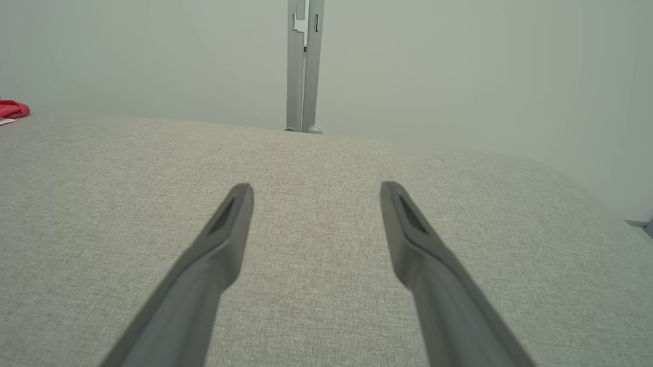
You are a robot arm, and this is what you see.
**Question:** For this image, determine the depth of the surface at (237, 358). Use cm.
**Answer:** That's 19.8 centimetres.

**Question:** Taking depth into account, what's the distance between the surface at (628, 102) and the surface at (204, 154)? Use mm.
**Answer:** The distance is about 922 millimetres.

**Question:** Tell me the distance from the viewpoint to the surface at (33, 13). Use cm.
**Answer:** Depth: 68.4 centimetres.

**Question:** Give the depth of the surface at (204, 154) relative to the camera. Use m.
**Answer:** Roughly 0.386 metres from the viewpoint.

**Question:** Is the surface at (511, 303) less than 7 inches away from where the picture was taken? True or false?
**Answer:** false

